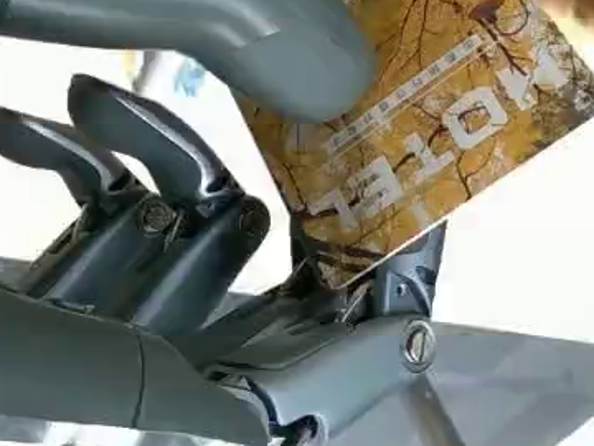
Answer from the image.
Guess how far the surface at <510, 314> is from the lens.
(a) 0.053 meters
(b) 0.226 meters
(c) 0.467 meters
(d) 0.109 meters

(c)

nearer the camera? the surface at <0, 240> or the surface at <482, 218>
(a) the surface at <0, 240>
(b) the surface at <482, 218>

(a)

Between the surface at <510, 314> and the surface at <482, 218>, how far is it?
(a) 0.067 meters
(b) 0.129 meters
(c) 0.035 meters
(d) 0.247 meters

(b)

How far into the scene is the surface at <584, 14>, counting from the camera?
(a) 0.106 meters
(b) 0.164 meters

(b)

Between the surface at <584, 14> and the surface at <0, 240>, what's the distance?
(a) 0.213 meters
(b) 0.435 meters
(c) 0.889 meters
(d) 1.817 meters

(a)

